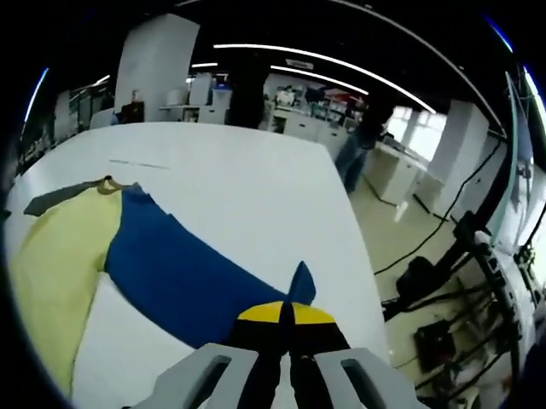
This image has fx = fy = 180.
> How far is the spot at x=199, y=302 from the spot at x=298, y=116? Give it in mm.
My estimate is 2333 mm.
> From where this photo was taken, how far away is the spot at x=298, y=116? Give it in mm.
Somewhere near 2013 mm.
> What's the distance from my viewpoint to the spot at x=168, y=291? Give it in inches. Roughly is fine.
It's roughly 6 in from the lens.
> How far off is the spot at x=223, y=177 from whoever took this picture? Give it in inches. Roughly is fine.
Looks like 15 in.
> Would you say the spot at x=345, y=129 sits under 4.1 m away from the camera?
Yes
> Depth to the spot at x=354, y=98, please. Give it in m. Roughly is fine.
It's about 4.19 m away.
